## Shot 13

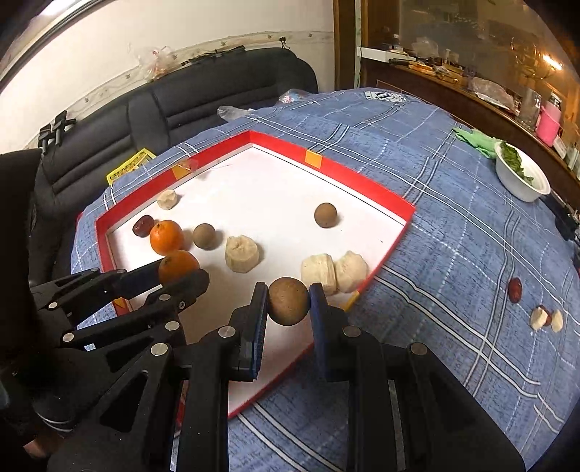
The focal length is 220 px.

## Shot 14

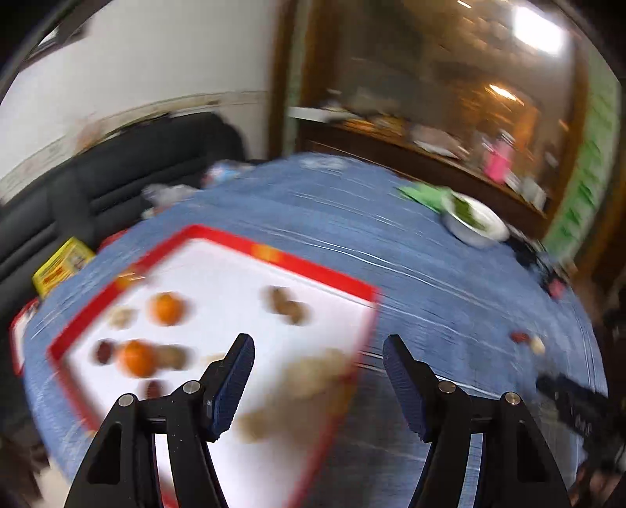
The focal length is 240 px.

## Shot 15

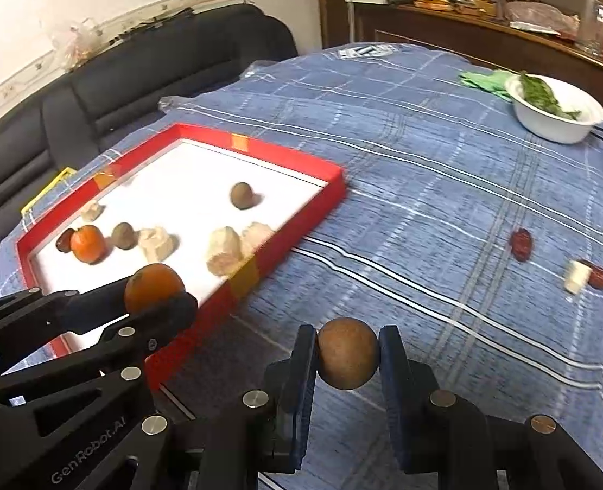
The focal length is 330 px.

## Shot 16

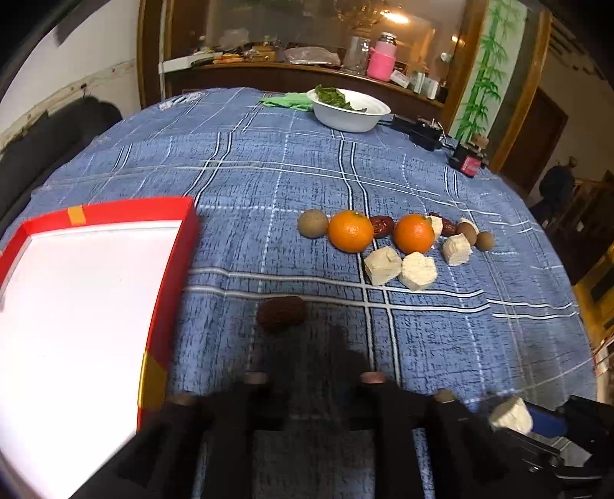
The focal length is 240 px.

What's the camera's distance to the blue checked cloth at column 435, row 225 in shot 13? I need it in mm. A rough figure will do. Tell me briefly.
About 204 millimetres.
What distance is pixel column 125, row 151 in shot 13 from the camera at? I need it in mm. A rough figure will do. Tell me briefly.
Maybe 818 millimetres.
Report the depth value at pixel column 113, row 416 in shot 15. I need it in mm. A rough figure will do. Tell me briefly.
That's 75 millimetres.
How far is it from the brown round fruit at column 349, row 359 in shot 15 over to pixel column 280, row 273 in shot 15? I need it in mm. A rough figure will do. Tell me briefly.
The distance is about 139 millimetres.
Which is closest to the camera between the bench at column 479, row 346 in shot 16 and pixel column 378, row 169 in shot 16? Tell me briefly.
The bench at column 479, row 346 in shot 16 sits closer.
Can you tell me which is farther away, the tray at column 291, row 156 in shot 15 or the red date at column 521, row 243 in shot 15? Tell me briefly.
The tray is further away.
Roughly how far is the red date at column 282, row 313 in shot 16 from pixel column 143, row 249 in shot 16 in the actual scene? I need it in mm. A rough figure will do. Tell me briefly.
Approximately 115 millimetres.
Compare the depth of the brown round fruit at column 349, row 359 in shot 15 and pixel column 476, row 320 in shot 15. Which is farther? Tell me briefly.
Pixel column 476, row 320 in shot 15 is further.
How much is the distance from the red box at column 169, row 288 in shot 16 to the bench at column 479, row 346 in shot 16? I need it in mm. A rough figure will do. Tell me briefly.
I get 207 millimetres.
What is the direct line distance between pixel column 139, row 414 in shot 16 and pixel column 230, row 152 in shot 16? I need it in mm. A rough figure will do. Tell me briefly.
~271 millimetres
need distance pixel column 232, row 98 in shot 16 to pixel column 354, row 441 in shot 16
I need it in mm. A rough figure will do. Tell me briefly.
About 595 millimetres, straight-line.
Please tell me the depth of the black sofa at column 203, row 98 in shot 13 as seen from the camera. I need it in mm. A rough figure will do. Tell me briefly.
About 891 millimetres from the camera.
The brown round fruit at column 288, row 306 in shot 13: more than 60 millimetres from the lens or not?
yes
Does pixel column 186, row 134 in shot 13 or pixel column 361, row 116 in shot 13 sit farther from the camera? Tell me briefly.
Pixel column 186, row 134 in shot 13 lies farther out.
